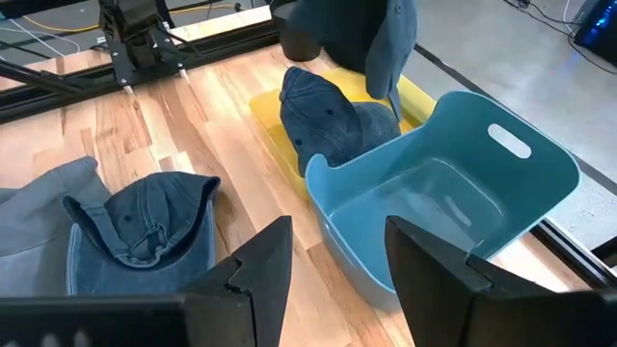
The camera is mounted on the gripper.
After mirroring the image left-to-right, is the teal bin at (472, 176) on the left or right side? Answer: left
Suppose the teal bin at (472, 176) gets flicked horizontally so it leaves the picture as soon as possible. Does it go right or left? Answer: right
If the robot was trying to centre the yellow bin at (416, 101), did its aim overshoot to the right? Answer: no
